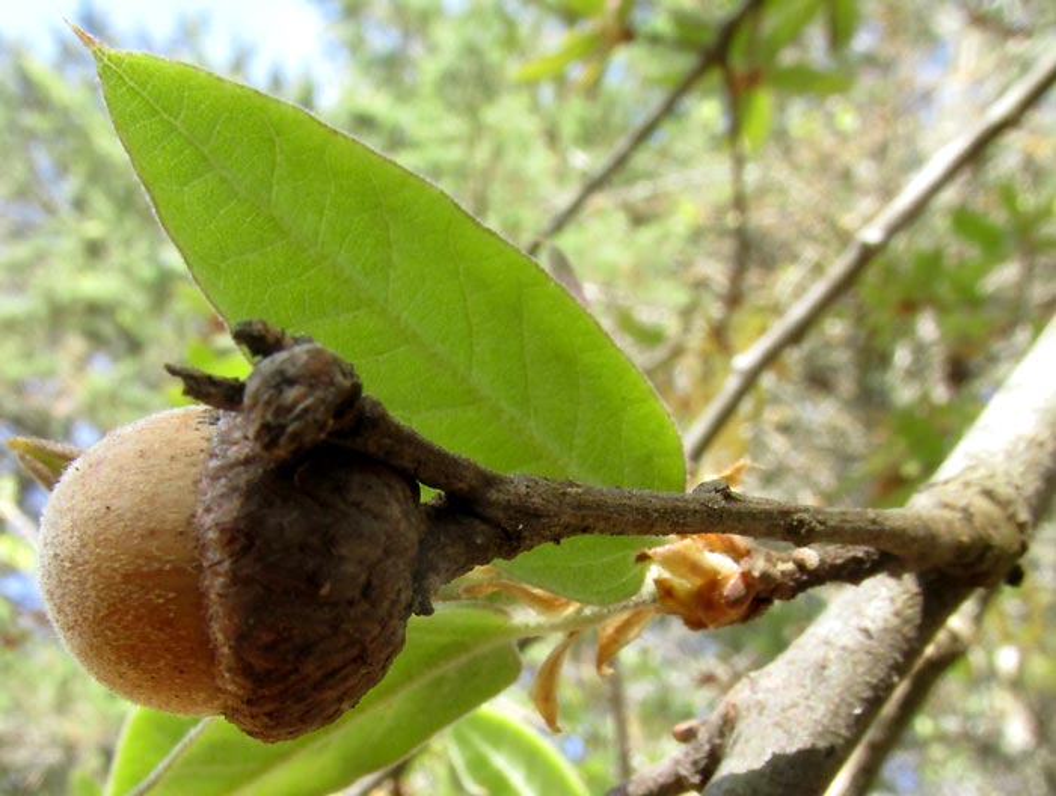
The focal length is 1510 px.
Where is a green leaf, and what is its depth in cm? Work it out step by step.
Position in the image: (396, 293)
Opposite edges: (92, 48), (681, 487)
Size in pixels = √((681 − 92)² + (487 − 48)²) = 735 px
True size ≈ 3.8 cm
Depth = focal length × true size / size in pixels = 1510 × 3.8 / 735 = 7.8 cm
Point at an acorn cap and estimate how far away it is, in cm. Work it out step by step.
Position in the image: (300, 579)
Opposite edges: (300, 733), (310, 450)
Size in pixels = √((310 − 300)² + (733 − 450)²) = 283 px
True size ≈ 1.3 cm
Depth = focal length × true size / size in pixels = 1510 × 1.3 / 283 = 6.9 cm
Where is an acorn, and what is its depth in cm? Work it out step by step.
Position in the image: (233, 567)
Opposite edges: (42, 537), (414, 597)
Size in pixels = √((414 − 42)² + (597 − 537)²) = 377 px
True size ≈ 1.7 cm
Depth = focal length × true size / size in pixels = 1510 × 1.7 / 377 = 6.8 cm
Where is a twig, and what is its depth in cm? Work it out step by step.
Position in the image: (577, 508)
Opposite edges: (184, 388), (1011, 563)
Size in pixels = √((1011 − 184)² + (563 − 388)²) = 845 px
True size ≈ 3.9 cm
Depth = focal length × true size / size in pixels = 1510 × 3.9 / 845 = 7.0 cm
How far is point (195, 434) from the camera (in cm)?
7.2
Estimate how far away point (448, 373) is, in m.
0.080
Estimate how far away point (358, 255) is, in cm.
7.8
